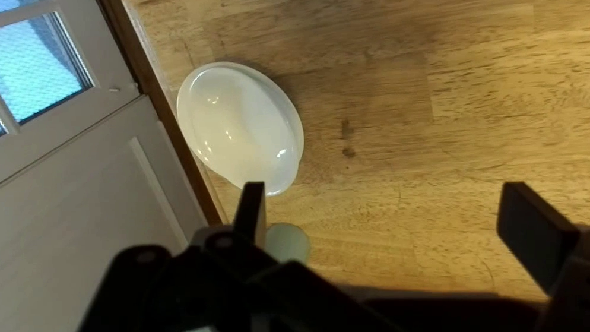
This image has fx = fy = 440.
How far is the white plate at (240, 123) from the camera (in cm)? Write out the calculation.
Actual size ≈ 13.4 cm
Opposite edges: (181, 85), (298, 162)
Size in pixels = √((298 - 181)² + (162 - 85)²) = 140 px
Distance = focal length · actual size / size in pixels = 440 · 13.4 / 140 = 42.1 cm
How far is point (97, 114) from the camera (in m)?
1.531
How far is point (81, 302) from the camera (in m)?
1.443
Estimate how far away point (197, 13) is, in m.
0.415
